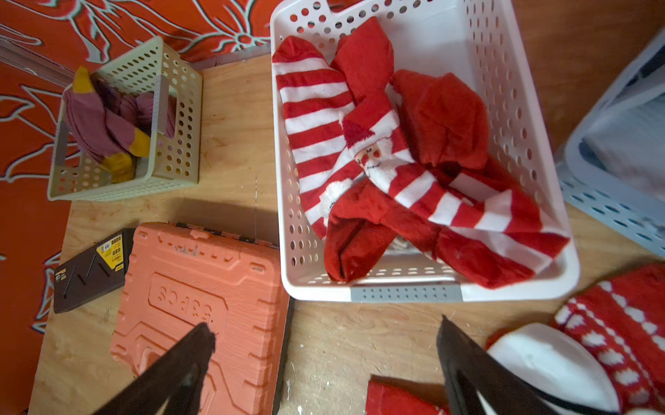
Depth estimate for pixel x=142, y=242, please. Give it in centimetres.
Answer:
around 34.3 centimetres
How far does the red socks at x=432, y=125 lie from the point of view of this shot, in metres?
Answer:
around 0.180 metres
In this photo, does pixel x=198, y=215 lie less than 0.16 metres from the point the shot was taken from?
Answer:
no
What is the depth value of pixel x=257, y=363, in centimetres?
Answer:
around 24.3 centimetres
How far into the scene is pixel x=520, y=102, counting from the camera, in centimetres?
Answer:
around 16.6 centimetres
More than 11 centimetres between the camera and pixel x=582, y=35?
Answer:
yes
